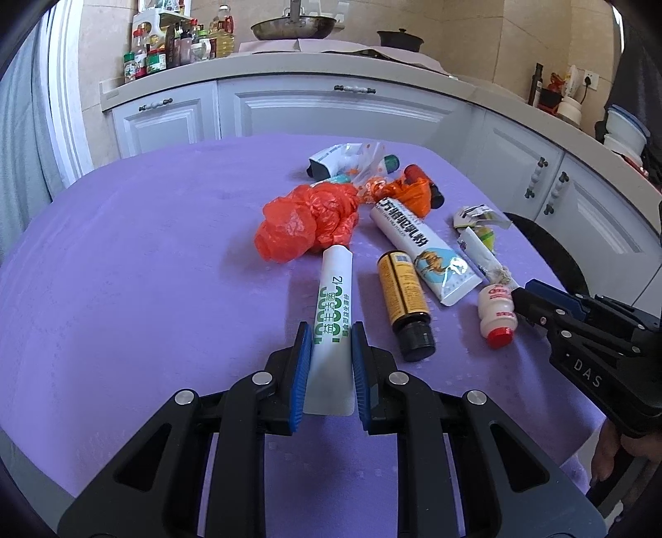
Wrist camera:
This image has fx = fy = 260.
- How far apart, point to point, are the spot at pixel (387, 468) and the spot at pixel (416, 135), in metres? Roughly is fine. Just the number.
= 0.84
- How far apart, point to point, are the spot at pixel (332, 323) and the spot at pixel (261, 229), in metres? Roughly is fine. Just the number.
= 0.07
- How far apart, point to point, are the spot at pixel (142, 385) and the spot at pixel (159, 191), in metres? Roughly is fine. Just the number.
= 0.24
